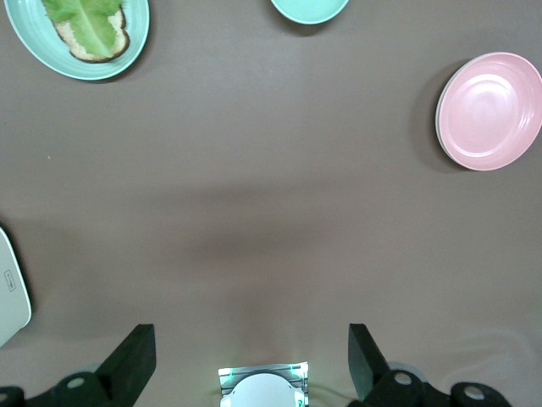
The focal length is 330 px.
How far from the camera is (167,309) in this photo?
658 mm

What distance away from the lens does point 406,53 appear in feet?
1.813

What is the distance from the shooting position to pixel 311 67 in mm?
548

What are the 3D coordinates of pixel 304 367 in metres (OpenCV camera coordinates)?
(0.068, 0.355, 0.725)

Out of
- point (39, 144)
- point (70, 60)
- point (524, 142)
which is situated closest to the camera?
point (70, 60)

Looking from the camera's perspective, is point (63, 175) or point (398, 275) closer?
point (63, 175)

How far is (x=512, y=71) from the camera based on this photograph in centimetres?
55.7

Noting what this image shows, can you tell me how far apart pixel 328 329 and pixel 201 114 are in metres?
0.502

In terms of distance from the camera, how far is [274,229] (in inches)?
24.60

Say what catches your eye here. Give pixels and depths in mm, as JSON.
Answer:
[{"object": "pink dish", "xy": [491, 111], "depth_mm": 581}]

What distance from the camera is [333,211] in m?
0.624

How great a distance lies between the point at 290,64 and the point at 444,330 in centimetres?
64.6

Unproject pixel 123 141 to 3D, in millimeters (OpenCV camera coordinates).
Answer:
(-258, -113, 559)

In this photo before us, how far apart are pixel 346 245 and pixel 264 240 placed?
0.533 ft

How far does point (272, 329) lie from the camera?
2.261 feet

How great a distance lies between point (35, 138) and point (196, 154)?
26.6 cm

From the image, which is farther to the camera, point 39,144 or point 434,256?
point 434,256

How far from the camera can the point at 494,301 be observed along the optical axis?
0.712 metres
